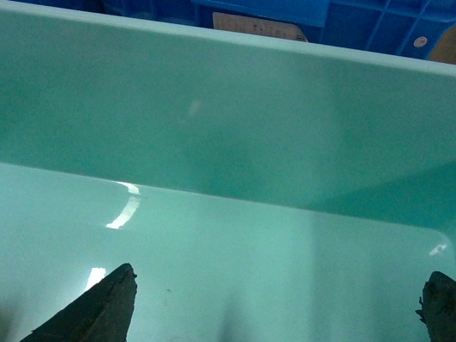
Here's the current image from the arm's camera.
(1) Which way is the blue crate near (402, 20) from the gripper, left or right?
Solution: Right.
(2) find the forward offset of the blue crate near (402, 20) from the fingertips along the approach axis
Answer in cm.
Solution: 22.4 cm.
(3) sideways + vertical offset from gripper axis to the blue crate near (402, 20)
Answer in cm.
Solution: Right: 10.7 cm and up: 5.9 cm.
